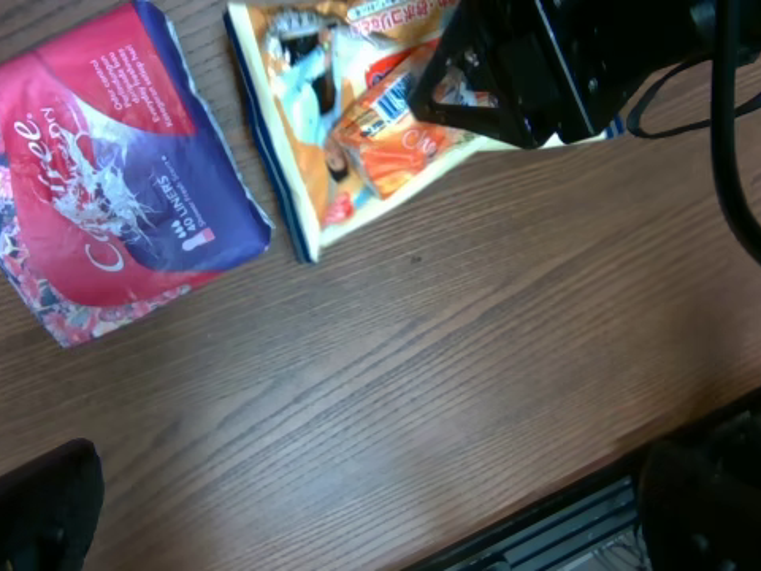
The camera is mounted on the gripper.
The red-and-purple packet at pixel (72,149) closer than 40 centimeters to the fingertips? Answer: Yes
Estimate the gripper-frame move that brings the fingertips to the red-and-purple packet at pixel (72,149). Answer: Left by 13.1 centimeters, up by 2.6 centimeters, forward by 16.5 centimeters
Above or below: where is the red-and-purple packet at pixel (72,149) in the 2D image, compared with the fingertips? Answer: Above
